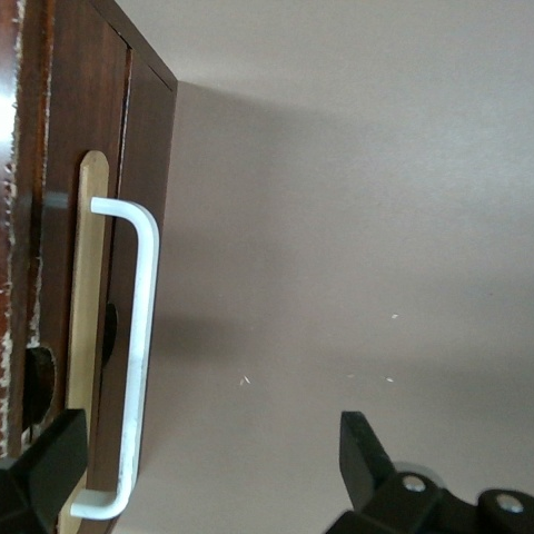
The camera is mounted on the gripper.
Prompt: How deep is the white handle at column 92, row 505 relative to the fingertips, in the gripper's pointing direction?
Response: 2.3 in

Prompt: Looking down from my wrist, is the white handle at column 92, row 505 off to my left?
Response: yep

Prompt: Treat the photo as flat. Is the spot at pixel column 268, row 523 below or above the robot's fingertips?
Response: below

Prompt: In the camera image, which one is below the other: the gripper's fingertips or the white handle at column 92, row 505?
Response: the white handle at column 92, row 505

